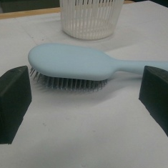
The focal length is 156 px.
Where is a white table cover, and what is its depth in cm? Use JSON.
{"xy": [76, 131], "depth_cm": 17.4}
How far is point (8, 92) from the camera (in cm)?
7.7
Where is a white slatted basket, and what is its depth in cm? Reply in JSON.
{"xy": [91, 18], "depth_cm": 29.7}
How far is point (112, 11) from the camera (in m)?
0.30
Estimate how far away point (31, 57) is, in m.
0.20
